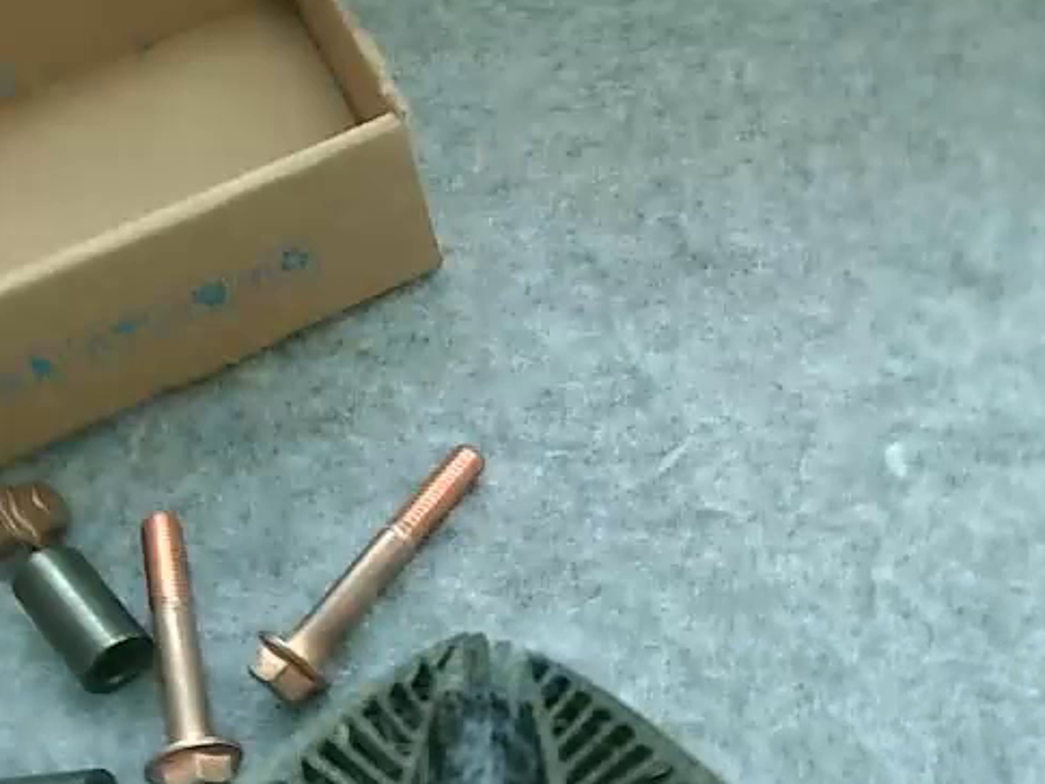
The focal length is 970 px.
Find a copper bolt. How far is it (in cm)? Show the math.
Pixel: (289, 660)
Edges: (267, 684), (462, 498)
Apparent size = sqrt((462 - 267)^2 + (684 - 498)^2) = 269 px
Physical size: about 6.5 cm
Depth = focal length * physical size / apparent size = 970 * 6.5 / 269 = 23.4 cm
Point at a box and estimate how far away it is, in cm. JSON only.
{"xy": [128, 169], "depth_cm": 31.5}
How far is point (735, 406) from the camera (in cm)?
25.3
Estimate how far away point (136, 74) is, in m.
0.33
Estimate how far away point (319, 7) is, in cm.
29.3
